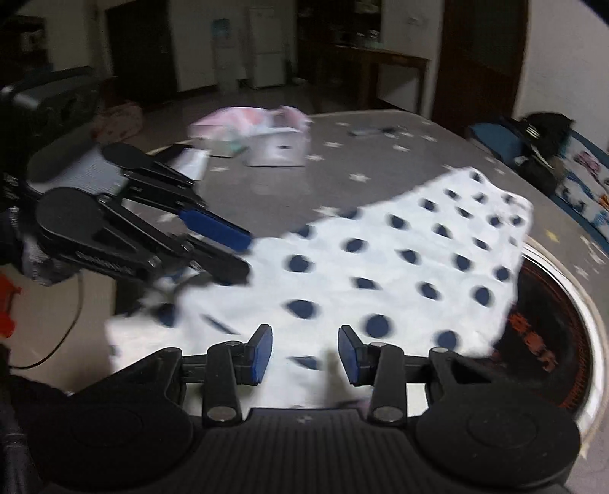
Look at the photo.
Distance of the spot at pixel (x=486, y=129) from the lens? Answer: roughly 110.1cm
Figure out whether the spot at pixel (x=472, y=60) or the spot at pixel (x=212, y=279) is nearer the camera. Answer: the spot at pixel (x=212, y=279)
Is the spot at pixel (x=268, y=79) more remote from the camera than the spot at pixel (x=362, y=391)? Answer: yes
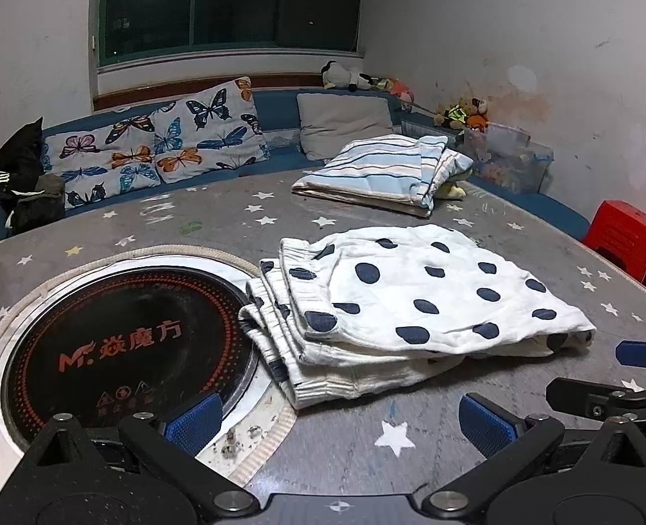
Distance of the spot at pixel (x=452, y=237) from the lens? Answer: roughly 36.0cm
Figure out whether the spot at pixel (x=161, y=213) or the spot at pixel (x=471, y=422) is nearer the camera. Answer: the spot at pixel (x=471, y=422)
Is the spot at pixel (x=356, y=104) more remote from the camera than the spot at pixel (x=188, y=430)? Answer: yes
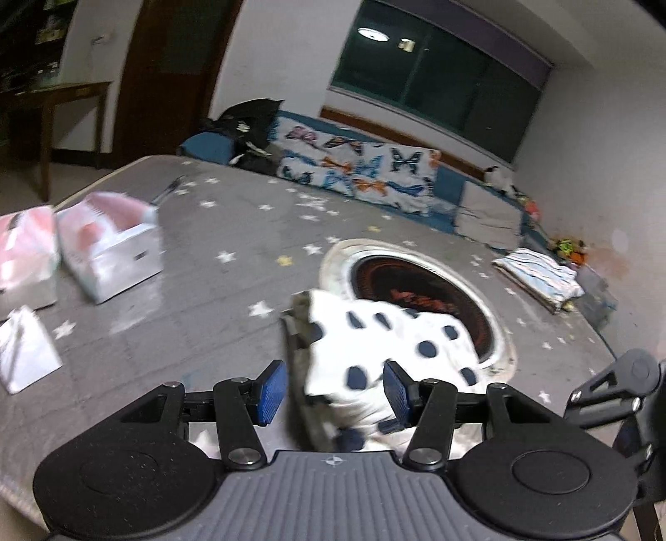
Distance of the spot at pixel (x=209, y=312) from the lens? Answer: roughly 27.7cm
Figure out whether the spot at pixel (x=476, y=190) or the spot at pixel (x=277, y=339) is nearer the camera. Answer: the spot at pixel (x=277, y=339)
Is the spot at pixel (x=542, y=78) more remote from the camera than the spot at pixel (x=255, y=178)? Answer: yes
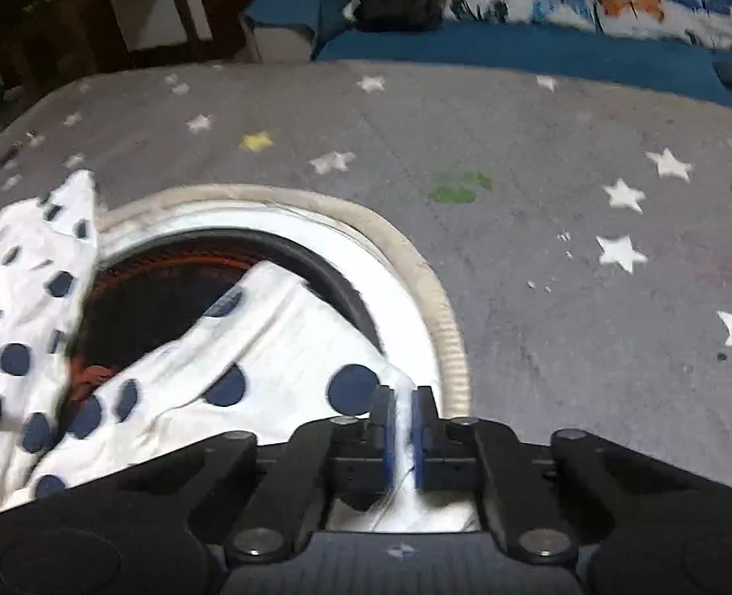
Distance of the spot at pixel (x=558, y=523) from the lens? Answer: roughly 5.9cm
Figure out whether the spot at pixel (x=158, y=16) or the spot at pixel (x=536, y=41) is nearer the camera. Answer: the spot at pixel (x=536, y=41)
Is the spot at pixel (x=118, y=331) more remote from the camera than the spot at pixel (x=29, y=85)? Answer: no
